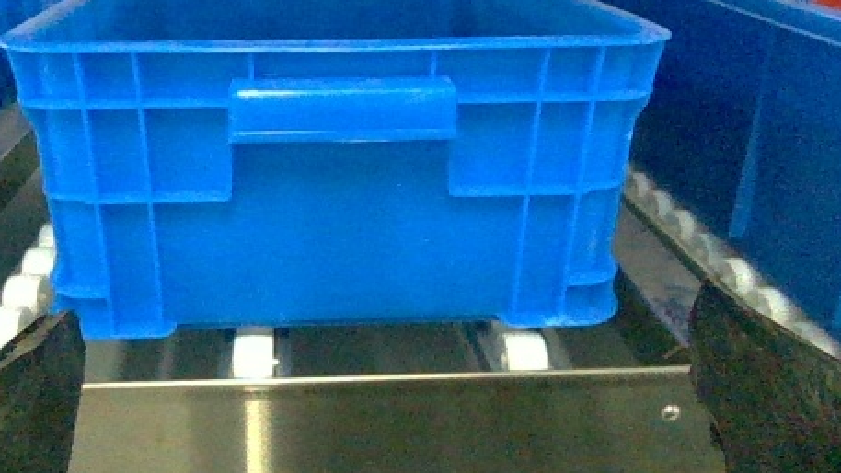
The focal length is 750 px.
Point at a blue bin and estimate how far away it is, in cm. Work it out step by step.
Pixel: (385, 140)
Edge pixels: (40, 145), (632, 129)
Span in the image = √((632 - 40)² + (145 - 129)²) = 592 px
Physical span ≈ 28.4 cm
Distance = focal length · physical span / span in the image = 750 · 28.4 / 592 = 36.0 cm
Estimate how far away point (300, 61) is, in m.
0.329
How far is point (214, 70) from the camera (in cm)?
33.2
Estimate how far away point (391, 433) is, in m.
0.349
